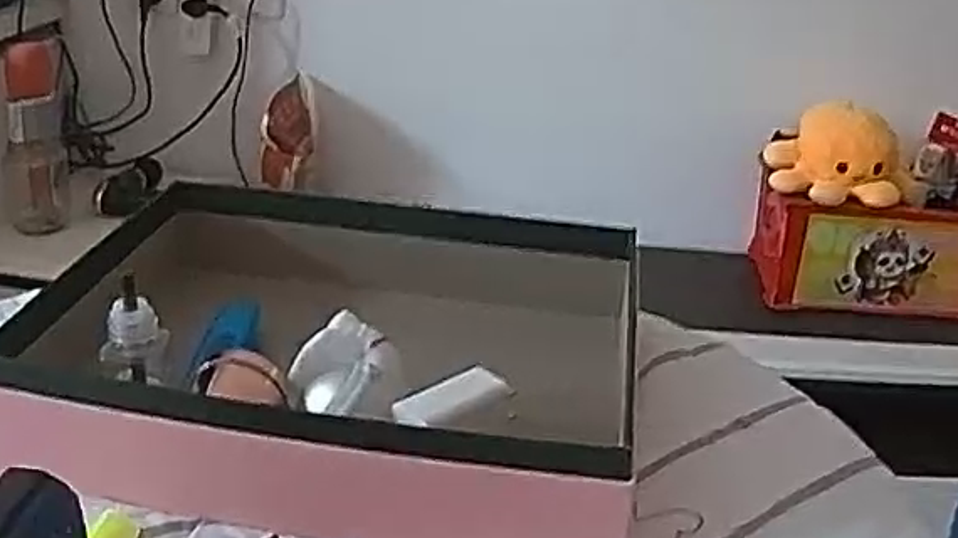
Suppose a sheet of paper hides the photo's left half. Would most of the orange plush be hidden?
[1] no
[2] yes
1
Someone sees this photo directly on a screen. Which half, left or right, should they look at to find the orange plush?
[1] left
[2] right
2
